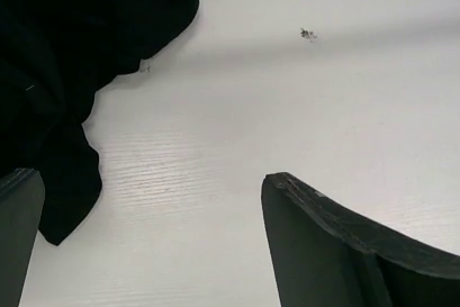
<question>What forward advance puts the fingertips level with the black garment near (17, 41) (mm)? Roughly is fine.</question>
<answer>170 millimetres</answer>
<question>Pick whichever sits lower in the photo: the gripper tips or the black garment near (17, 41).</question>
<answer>The gripper tips</answer>
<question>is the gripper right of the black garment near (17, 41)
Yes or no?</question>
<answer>Yes</answer>
